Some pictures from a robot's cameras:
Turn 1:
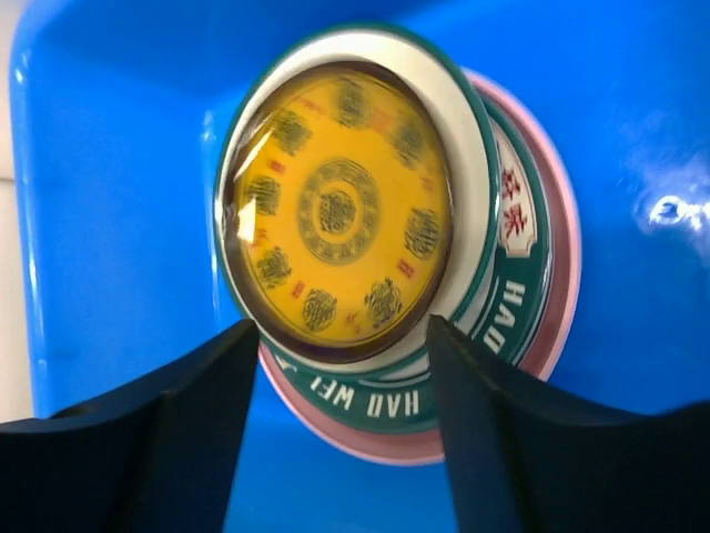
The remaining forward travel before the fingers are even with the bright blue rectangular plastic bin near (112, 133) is 0.184 m.
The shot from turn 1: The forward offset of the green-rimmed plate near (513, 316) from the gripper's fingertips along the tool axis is 0.020 m.
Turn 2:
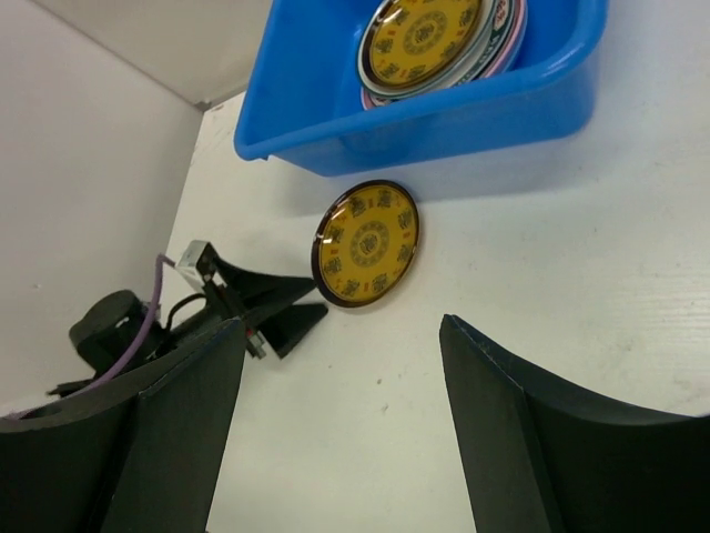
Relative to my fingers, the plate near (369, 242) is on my right.
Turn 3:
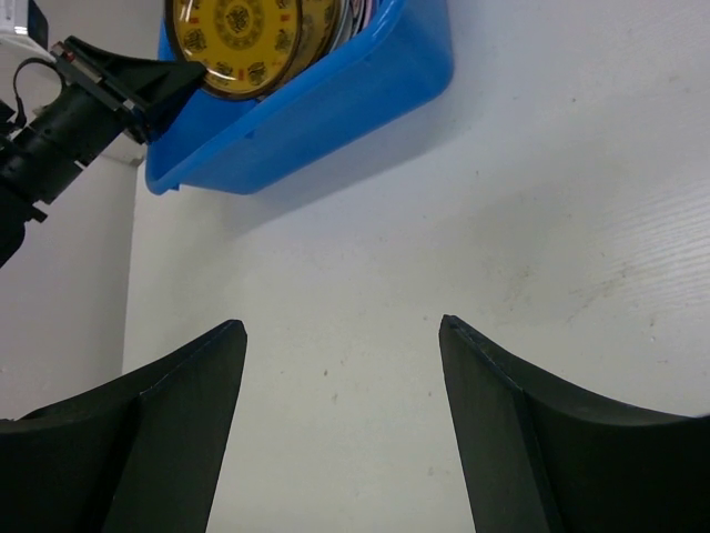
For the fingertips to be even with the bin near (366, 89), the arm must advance 0.289 m.
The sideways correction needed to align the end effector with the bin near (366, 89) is 0.015 m right.
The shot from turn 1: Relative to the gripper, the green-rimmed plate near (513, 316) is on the right.
